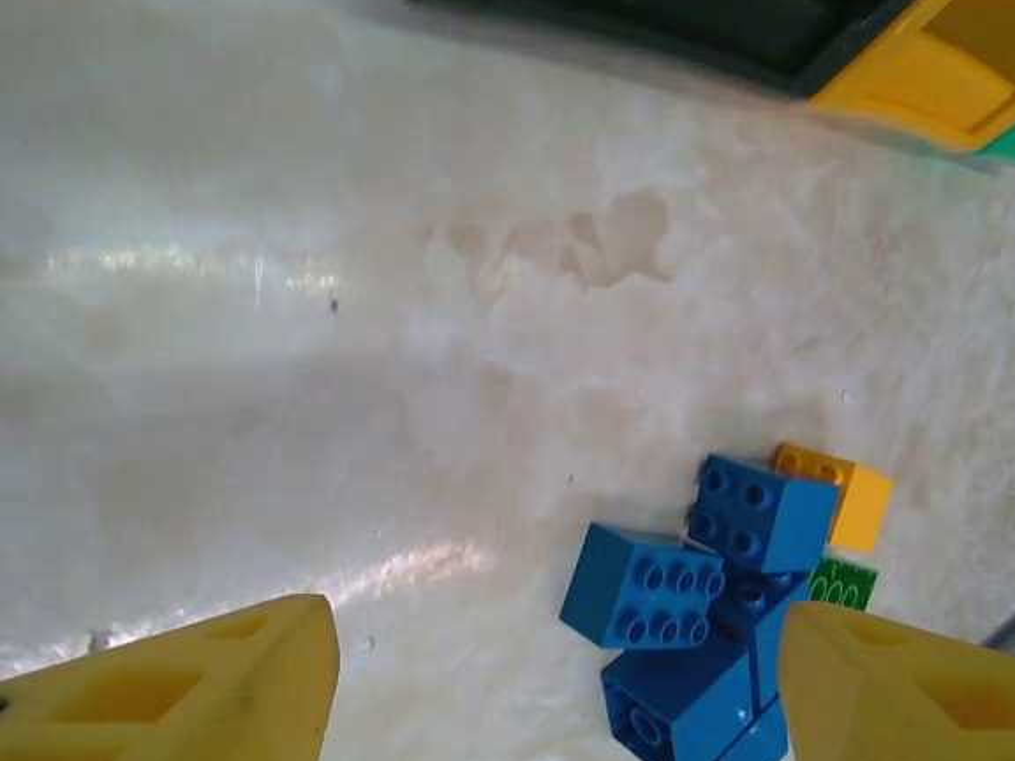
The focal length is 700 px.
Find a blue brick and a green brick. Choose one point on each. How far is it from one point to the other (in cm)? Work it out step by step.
Blue brick: at (679, 705), depth ≈ 21.1 cm
Green brick: at (839, 582), depth ≈ 28.6 cm
Difference in the image plane ≈ 8.2 cm
Depth difference = 28.6 - 21.1 = 7.5 cm
Total distance = sqrt(difference in the image plane^2 + depth difference^2) = sqrt(8.2^2 + 7.5^2) = 11.1 cm
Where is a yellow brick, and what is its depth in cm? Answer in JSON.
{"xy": [867, 490], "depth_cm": 26.2}
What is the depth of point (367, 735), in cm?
17.5
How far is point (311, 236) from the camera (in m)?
0.142
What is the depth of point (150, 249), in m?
0.124
